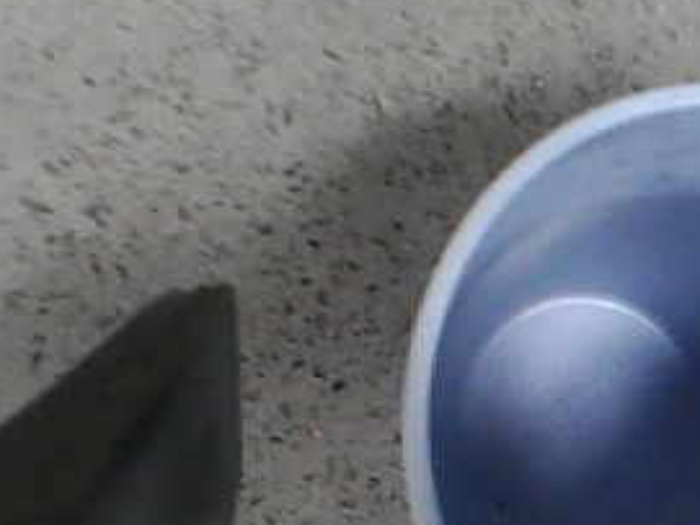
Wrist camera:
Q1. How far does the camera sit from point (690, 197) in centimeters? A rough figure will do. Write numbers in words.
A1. Twenty centimetres

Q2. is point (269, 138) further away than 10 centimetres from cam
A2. Yes

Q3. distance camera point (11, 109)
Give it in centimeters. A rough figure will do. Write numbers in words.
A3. Twenty-six centimetres

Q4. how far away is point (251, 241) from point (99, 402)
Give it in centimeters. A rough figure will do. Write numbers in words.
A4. Sixteen centimetres

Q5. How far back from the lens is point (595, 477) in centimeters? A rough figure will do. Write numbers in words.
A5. Twenty-five centimetres

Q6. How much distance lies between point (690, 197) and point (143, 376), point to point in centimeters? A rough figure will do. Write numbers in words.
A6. Twelve centimetres

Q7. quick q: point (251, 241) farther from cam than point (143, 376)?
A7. Yes

